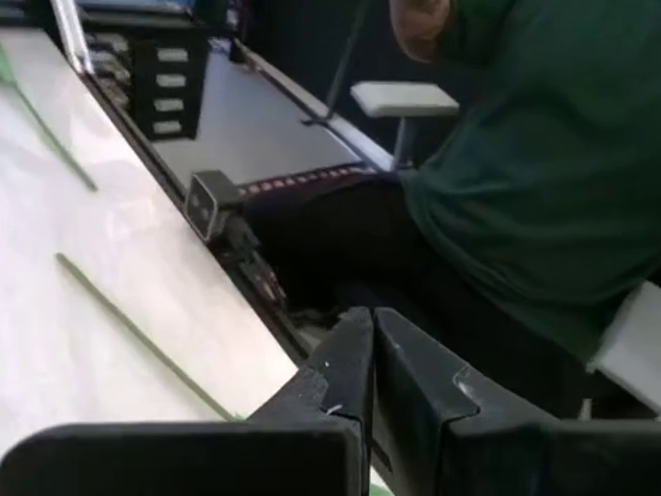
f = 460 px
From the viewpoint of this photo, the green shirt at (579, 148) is 52 centimetres away.
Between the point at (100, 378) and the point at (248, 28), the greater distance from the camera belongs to the point at (248, 28).
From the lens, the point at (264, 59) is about 280 centimetres away.
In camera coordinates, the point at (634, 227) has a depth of 52 centimetres.
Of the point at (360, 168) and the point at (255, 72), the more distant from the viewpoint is the point at (255, 72).
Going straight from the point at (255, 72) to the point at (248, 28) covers 27 centimetres.
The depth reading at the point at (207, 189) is 36 centimetres.
